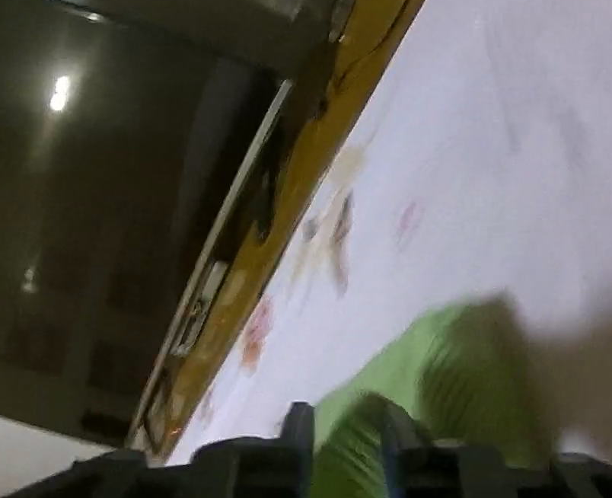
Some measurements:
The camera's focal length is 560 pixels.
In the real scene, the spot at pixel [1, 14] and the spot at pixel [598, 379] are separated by 84 cm, point to point.
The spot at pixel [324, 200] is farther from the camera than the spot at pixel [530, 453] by 23 cm.
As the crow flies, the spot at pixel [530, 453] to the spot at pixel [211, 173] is 79 cm.
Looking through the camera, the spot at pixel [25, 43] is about 71 cm away.
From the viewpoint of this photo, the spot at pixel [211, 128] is 83 cm away.
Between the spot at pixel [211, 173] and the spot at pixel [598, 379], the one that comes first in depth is the spot at pixel [598, 379].
